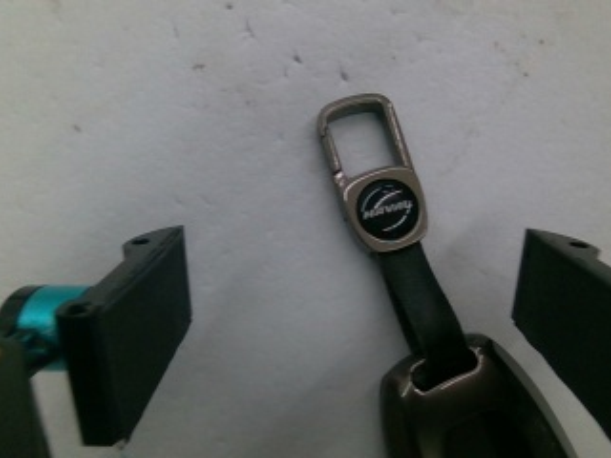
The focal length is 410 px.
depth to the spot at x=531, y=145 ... 0.117 m.
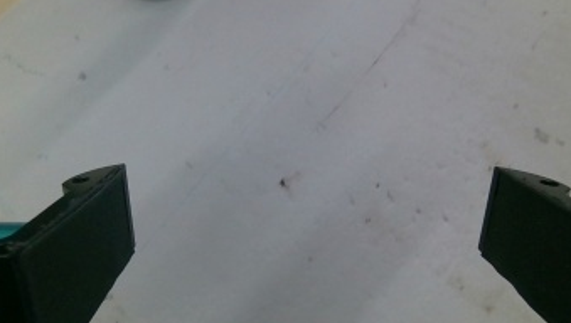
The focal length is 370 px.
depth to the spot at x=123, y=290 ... 0.189 m.
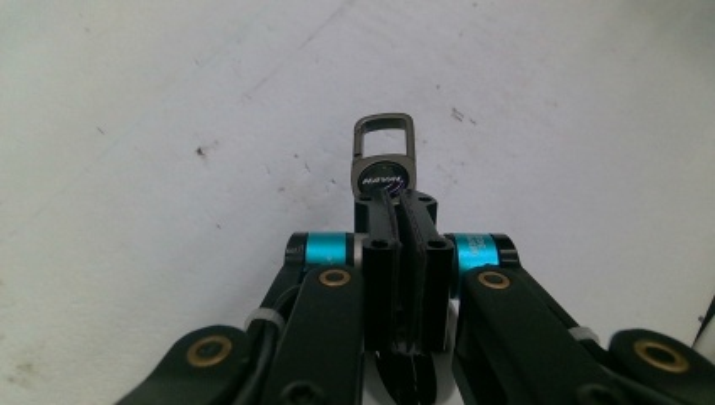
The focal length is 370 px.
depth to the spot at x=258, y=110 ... 0.210 m.
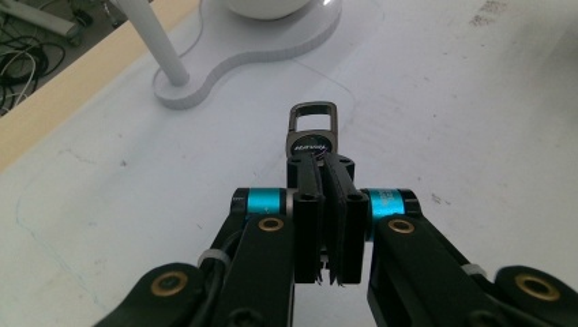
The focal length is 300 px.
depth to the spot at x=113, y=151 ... 0.284 m.
